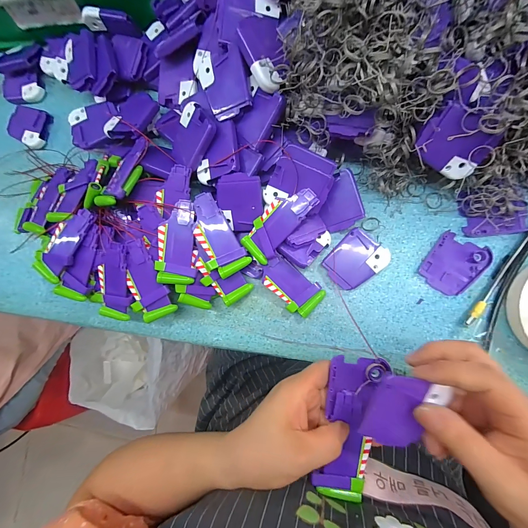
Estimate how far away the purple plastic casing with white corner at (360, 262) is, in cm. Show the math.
Endpoints: (374, 241), (335, 284)
Real size ≈ 6.4 cm
Size in the image = √((374 - 335)² + (284 - 241)²) = 58 px
Focal length ≈ 260 px
Distance = focal length · real size / size in the image = 260 · 6.4 / 58 = 28.7 cm
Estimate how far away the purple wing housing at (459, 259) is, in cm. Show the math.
Endpoints: (471, 242), (437, 290)
Real size ≈ 6.2 cm
Size in the image = √((471 - 437)² + (290 - 242)²) = 59 px
Distance = focal length · real size / size in the image = 260 · 6.2 / 59 = 27.3 cm
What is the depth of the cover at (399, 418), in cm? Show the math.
Endpoints: (418, 379), (392, 446)
Real size ≈ 5.2 cm
Size in the image = √((418 - 392)² + (446 - 379)²) = 72 px
Distance = focal length · real size / size in the image = 260 · 5.2 / 72 = 18.8 cm
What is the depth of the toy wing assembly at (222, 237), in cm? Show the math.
Endpoints: (195, 197), (241, 270)
Real size ≈ 9.3 cm
Size in the image = √((241 - 195)² + (270 - 197)²) = 86 px
Distance = focal length · real size / size in the image = 260 · 9.3 / 86 = 28.1 cm
